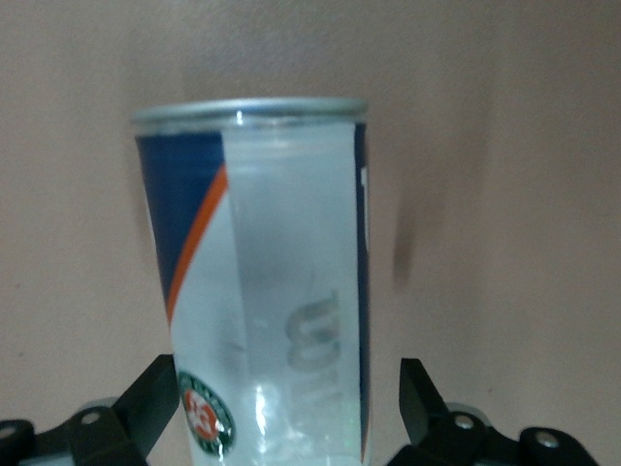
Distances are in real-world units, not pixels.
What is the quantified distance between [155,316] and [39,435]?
0.080 meters

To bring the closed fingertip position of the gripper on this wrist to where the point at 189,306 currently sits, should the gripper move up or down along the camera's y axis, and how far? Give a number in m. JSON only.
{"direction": "up", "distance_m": 0.042}

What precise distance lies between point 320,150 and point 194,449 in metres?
0.107

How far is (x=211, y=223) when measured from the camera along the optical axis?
0.099 metres

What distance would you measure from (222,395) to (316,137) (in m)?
0.080

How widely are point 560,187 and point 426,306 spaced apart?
0.083 m

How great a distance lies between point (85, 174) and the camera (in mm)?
163

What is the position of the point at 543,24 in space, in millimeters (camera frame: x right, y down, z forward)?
(95, -88, 154)

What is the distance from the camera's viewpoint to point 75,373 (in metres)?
0.190

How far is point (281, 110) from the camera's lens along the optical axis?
3.74 inches

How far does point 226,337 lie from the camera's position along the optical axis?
0.108 m

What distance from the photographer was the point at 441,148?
166 mm

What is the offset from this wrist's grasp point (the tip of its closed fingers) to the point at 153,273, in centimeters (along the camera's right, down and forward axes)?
(-6.5, -4.5, 1.2)

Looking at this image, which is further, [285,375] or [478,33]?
[478,33]

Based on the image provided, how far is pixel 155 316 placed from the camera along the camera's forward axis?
183 mm

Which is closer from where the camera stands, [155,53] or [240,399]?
[240,399]

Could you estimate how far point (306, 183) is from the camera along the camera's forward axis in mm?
99

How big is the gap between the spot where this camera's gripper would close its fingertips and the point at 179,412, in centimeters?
7.6

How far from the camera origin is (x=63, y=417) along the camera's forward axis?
0.645 ft

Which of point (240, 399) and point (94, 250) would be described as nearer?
point (240, 399)

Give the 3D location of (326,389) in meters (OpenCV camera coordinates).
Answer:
(0.004, 0.047, 0.117)

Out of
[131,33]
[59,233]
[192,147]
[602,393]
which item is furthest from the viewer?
[602,393]

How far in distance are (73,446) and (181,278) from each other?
1.87 inches

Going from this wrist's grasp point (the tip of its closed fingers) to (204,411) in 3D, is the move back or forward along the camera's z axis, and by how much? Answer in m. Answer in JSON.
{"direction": "back", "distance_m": 0.047}

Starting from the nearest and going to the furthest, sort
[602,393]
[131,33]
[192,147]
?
[192,147], [131,33], [602,393]

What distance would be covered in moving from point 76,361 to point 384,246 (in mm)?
164

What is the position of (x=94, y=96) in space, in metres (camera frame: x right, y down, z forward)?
(-0.091, -0.058, 0.154)
